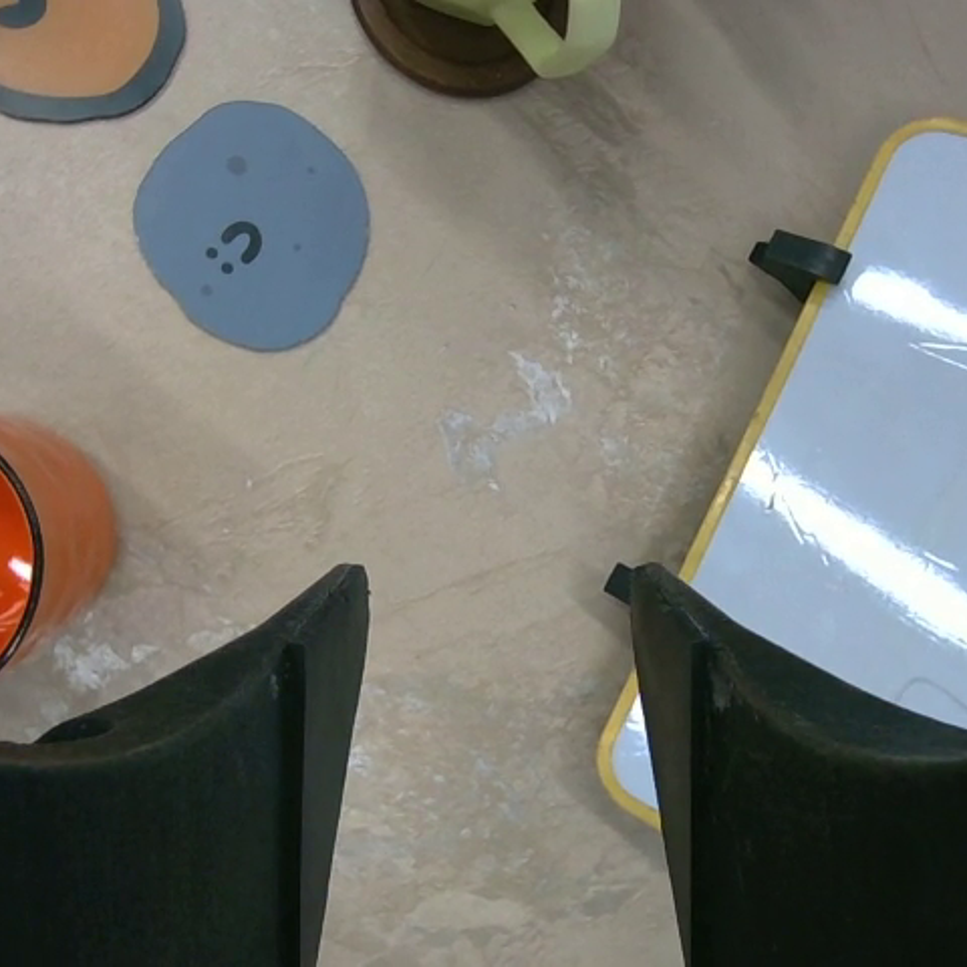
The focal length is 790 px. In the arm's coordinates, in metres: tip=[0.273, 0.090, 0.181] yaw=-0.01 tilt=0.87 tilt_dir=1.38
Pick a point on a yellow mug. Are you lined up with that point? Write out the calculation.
Yellow mug: at (553, 55)
Where the gripper would land if it went straight down: (416, 516)
Offset right in the image ≈ 0.035 m
Offset up in the image ≈ 0.143 m
Image right, in the arm's axes = (cos(yaw), sin(yaw)) = (cos(-0.01), sin(-0.01)) = (1.000, -0.010)
Image up, in the arm's axes = (-sin(yaw), cos(yaw)) = (0.010, 1.000)
Move = offset right × image right + offset up × image up = 0.035 × (1.000, -0.010) + 0.143 × (0.010, 1.000) = (0.036, 0.143) m
Goal = tip + move = (0.273, 0.090) + (0.036, 0.143) = (0.309, 0.233) m
Distance to move = √(0.036² + 0.143²) = 0.147 m
Lined up (within 0.02 m)? 0.147 ≥ 0.02, so no
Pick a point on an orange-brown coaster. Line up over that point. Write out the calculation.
Orange-brown coaster: at (33, 59)
Where the gripper would land if it went straight down: (416, 516)
Offset right in the image ≈ -0.135 m
Offset up in the image ≈ 0.165 m
Image right, in the arm's axes = (cos(yaw), sin(yaw)) = (cos(-0.01), sin(-0.01)) = (1.000, -0.010)
Image up, in the arm's axes = (-sin(yaw), cos(yaw)) = (0.010, 1.000)
Move = offset right × image right + offset up × image up = -0.135 × (1.000, -0.010) + 0.165 × (0.010, 1.000) = (-0.133, 0.166) m
Goal = tip + move = (0.273, 0.090) + (-0.133, 0.166) = (0.140, 0.256) m
Distance to move = √((-0.133)² + 0.166²) = 0.213 m
Lined up to begin with (within 0.02 m)? 0.213 ≥ 0.02, so no
